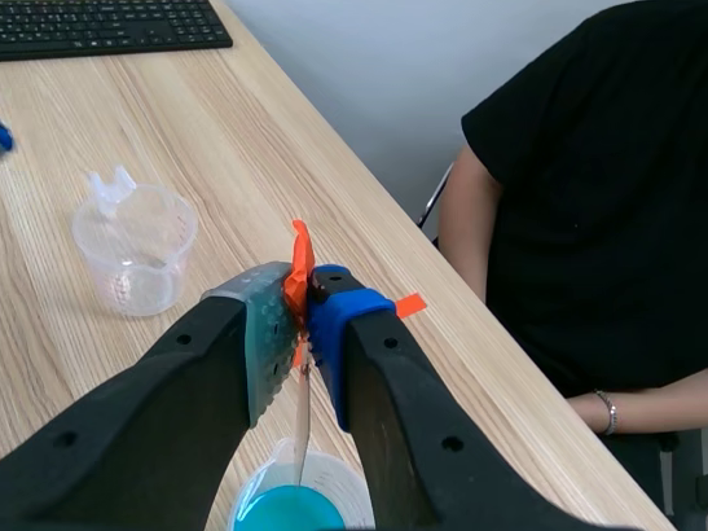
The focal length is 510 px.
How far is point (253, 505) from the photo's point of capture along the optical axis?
0.356 m

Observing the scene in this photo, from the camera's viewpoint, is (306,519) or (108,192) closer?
(306,519)

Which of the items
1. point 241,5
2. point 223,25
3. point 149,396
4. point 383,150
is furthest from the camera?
point 383,150

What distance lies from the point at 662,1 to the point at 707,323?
37.7cm

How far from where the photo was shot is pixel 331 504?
1.172 feet

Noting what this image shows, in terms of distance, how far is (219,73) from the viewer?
2.332 feet

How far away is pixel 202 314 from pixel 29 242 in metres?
0.462

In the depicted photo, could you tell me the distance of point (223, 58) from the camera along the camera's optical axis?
73.4 centimetres

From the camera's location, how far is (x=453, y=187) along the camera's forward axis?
2.486 ft

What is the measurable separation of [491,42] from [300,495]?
0.753 m

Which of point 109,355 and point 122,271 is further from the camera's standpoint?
point 109,355

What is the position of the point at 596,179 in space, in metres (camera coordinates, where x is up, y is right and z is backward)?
(0.104, 0.292, -0.612)

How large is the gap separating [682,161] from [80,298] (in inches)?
24.98

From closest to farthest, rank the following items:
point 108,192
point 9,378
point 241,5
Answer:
point 9,378 → point 108,192 → point 241,5

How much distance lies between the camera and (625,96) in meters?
0.581

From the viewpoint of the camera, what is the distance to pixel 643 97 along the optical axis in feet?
1.873

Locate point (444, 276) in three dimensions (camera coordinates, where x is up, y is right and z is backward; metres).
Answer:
(-0.013, 0.102, -0.571)

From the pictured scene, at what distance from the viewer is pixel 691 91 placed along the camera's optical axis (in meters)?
0.546

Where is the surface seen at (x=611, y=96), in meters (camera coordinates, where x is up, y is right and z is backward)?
(0.197, 0.300, -0.589)

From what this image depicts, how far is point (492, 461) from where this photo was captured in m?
0.064

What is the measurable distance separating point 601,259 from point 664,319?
0.102m

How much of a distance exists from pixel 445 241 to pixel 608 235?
22.1 centimetres

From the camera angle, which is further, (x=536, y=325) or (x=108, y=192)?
(x=536, y=325)
